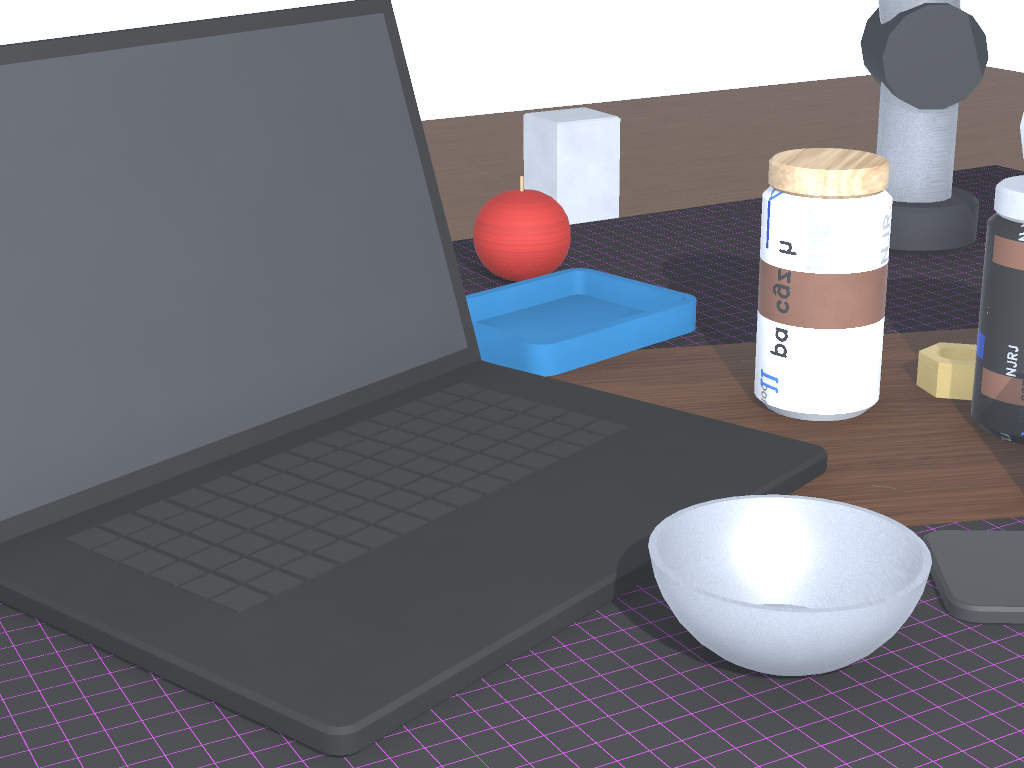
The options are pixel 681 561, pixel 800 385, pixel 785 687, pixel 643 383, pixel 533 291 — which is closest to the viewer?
pixel 785 687

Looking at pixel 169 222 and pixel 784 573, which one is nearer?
pixel 784 573

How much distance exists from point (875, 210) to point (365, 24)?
0.293 meters

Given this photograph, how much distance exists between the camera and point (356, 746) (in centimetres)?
57.4

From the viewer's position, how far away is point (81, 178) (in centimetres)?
76.5

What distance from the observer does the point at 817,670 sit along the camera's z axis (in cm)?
61.3

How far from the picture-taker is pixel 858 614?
1.937 ft

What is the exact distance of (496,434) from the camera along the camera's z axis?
83.5 cm

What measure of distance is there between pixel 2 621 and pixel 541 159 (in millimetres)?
2502

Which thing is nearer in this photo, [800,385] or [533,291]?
[800,385]

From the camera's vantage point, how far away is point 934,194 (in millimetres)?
1222

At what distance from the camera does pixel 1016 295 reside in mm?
827

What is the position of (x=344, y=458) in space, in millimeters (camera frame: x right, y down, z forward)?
(-81, 36, 806)

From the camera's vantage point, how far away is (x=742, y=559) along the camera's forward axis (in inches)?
26.85

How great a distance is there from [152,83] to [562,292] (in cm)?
37.6

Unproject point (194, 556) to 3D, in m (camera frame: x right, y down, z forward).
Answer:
(-0.134, 0.073, 0.701)

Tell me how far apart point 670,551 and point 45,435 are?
0.284 meters

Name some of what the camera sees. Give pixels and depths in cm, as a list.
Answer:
- nut [947,370]: 91.4 cm
- bowl [788,573]: 68.1 cm
